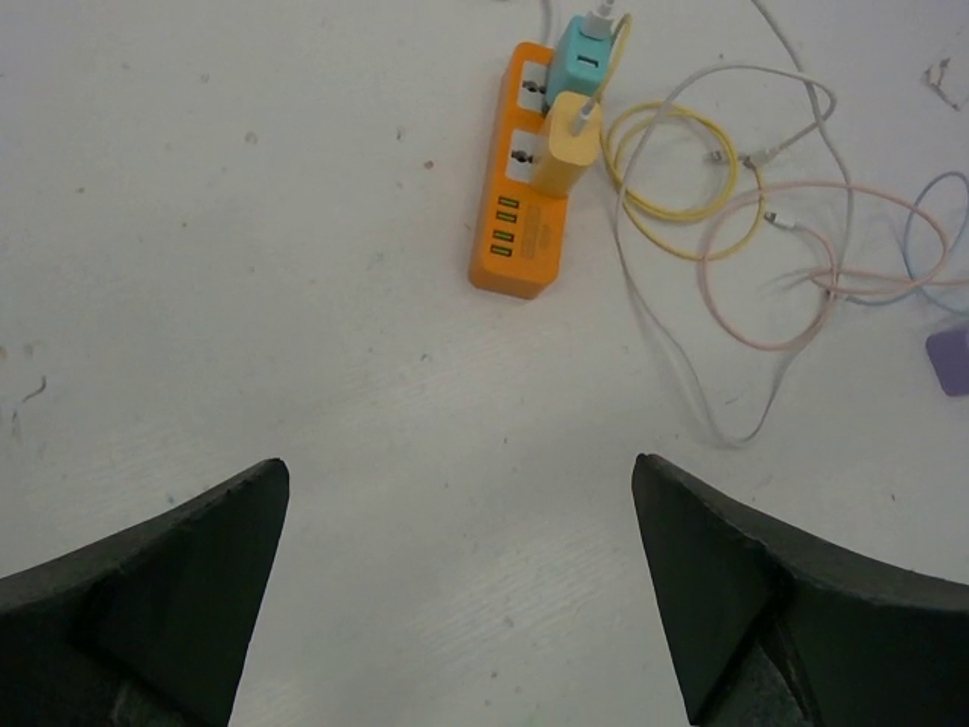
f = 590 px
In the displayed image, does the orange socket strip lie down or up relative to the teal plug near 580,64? Down.
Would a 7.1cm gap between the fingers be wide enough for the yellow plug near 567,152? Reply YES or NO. YES.
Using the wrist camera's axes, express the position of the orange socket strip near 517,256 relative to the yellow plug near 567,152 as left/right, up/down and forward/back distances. 2.6cm left, 5.2cm down, 2.7cm forward.
